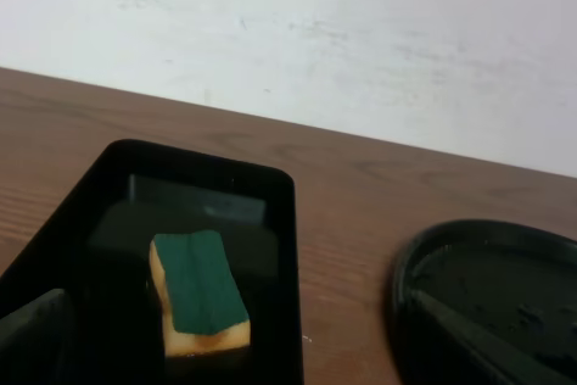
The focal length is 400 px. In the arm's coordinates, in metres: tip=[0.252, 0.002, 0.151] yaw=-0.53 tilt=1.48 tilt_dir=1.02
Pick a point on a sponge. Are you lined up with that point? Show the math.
Sponge: at (205, 317)
Spot straight below the gripper: below the image
Gap right in the image ≈ 0.005 m
Gap up in the image ≈ 0.105 m
Image right, in the arm's axes = (cos(yaw), sin(yaw)) = (cos(-0.53), sin(-0.53)) = (0.863, -0.506)
Image up, in the arm's axes = (-sin(yaw), cos(yaw)) = (0.506, 0.863)
Move = gap right · image right + gap up · image up = 0.005 · (0.863, -0.506) + 0.105 · (0.506, 0.863) = (0.057, 0.088) m
New position = tip + move = (0.252, 0.002) + (0.057, 0.088) = (0.309, 0.090) m
Distance to move = √(0.057² + 0.088²) = 0.105 m
Lined up (within 0.02 m)? 0.105 ≥ 0.02, so no
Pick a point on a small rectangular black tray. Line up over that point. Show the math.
Small rectangular black tray: at (153, 189)
Spot straight below the gripper: below the image
Gap right in the image ≈ -0.056 m
Gap up in the image ≈ 0.272 m
Image right, in the arm's axes = (cos(yaw), sin(yaw)) = (cos(-0.53), sin(-0.53)) = (0.863, -0.506)
Image up, in the arm's axes = (-sin(yaw), cos(yaw)) = (0.506, 0.863)
Move = gap right · image right + gap up · image up = -0.056 · (0.863, -0.506) + 0.272 · (0.506, 0.863) = (0.089, 0.263) m
New position = tip + move = (0.252, 0.002) + (0.089, 0.263) = (0.341, 0.265) m
Distance to move = √(0.089² + 0.263²) = 0.278 m
Lined up before the move (within 0.02 m)? 0.278 ≥ 0.02, so no
